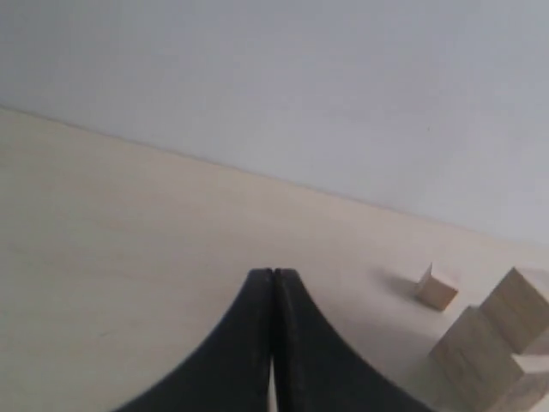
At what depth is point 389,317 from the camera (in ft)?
1.66

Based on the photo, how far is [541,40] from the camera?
606 mm

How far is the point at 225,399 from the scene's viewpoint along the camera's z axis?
6.0 cm

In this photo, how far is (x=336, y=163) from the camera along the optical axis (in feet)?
2.30

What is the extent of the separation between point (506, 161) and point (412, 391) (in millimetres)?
465

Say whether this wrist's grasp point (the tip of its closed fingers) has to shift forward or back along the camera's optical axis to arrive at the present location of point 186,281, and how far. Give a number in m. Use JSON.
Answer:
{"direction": "forward", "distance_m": 0.325}

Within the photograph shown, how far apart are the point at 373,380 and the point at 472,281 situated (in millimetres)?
650

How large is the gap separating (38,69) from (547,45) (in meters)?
0.72

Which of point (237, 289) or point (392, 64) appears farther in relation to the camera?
point (392, 64)

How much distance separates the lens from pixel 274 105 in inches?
24.99

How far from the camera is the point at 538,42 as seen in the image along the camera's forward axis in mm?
607

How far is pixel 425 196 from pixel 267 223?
325 millimetres

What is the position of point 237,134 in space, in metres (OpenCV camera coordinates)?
(-0.056, -0.082, 0.659)

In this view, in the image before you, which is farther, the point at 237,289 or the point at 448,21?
the point at 448,21

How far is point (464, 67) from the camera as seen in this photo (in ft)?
2.04

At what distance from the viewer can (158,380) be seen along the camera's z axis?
1.129ft

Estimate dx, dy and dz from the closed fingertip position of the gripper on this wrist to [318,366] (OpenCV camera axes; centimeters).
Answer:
(0.6, -0.2, -4.8)

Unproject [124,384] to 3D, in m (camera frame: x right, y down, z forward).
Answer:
(-0.115, 0.153, 0.332)

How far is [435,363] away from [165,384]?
0.47m

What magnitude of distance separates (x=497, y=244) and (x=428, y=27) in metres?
0.44

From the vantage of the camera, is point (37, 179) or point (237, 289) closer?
point (237, 289)

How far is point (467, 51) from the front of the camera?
1.991ft

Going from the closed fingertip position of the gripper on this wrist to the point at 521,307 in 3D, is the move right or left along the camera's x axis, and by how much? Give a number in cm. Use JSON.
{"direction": "right", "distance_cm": 22.7}

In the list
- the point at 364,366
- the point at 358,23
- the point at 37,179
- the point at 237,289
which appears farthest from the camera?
the point at 358,23

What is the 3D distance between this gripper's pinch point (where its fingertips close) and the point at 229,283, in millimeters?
355

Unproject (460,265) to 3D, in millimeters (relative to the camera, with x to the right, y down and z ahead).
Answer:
(295, 124, 671)

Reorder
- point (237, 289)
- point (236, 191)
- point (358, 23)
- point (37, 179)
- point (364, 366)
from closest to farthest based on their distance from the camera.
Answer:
point (364, 366)
point (237, 289)
point (37, 179)
point (358, 23)
point (236, 191)
